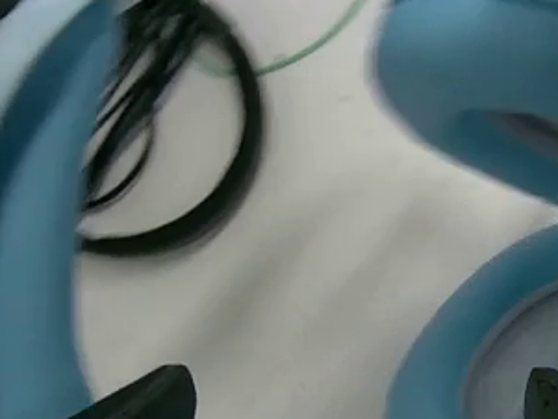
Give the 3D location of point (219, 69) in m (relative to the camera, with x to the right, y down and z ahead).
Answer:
(-0.034, -0.083, 0.461)

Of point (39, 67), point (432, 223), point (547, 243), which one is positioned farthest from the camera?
point (432, 223)

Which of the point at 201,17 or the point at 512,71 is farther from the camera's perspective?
the point at 201,17

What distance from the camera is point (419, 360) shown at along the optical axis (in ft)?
0.750

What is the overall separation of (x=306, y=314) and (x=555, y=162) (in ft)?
0.868

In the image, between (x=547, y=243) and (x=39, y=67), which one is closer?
(x=39, y=67)

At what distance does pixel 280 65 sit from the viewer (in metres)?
0.454

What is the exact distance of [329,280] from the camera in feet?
1.421

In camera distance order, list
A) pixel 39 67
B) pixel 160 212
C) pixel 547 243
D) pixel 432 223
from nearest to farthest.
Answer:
pixel 39 67
pixel 547 243
pixel 432 223
pixel 160 212

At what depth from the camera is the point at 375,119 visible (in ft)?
1.435

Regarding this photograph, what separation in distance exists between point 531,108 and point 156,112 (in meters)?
0.347

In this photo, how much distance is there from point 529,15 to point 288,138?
31.6 cm

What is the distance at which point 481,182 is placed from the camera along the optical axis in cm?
41.9

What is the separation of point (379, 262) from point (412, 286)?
2.4 centimetres

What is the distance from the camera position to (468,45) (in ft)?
0.466

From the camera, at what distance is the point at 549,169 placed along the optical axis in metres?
0.191

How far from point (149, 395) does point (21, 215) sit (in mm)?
43

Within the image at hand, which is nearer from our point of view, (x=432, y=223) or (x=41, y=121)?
(x=41, y=121)

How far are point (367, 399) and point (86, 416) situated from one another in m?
0.325

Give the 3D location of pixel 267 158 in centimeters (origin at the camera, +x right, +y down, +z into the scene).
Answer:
(-0.5, -3.0, 45.0)

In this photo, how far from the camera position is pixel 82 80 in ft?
0.472

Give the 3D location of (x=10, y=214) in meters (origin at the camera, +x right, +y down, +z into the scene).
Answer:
(-0.049, 0.001, 0.144)

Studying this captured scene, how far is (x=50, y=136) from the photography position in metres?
0.145
